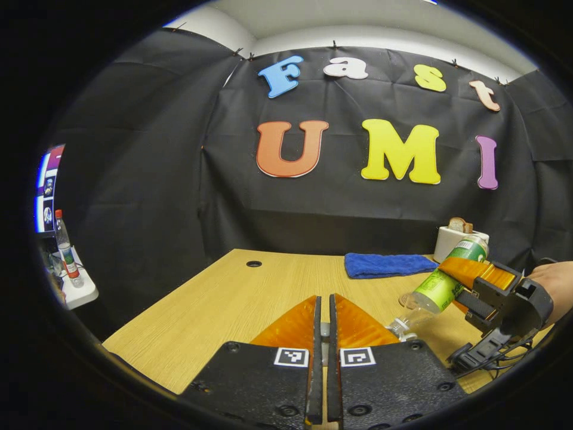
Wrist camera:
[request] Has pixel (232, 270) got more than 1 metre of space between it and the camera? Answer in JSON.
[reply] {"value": false}
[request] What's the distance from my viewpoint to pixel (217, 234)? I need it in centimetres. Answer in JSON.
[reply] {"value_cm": 82.0}
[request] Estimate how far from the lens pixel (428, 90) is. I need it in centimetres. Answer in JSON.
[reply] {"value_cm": 52.4}
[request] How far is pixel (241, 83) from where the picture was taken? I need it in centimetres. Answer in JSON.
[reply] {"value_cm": 77.2}
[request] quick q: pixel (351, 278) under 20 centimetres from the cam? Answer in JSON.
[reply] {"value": false}
